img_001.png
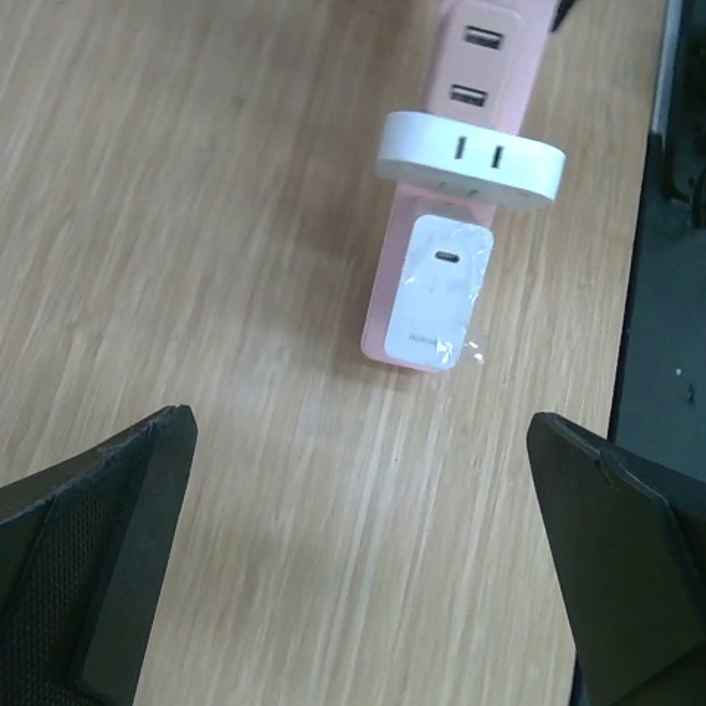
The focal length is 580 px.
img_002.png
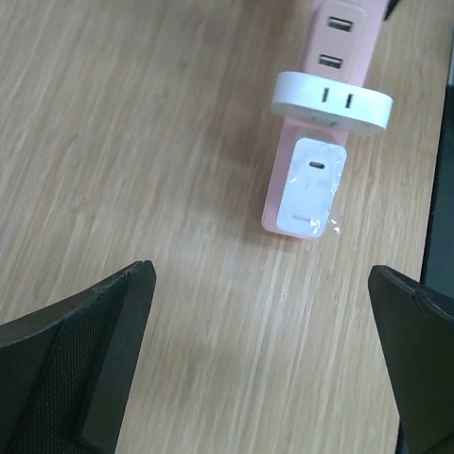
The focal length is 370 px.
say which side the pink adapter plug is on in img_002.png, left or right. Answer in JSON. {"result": "right"}
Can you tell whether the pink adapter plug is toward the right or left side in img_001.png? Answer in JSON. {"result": "right"}
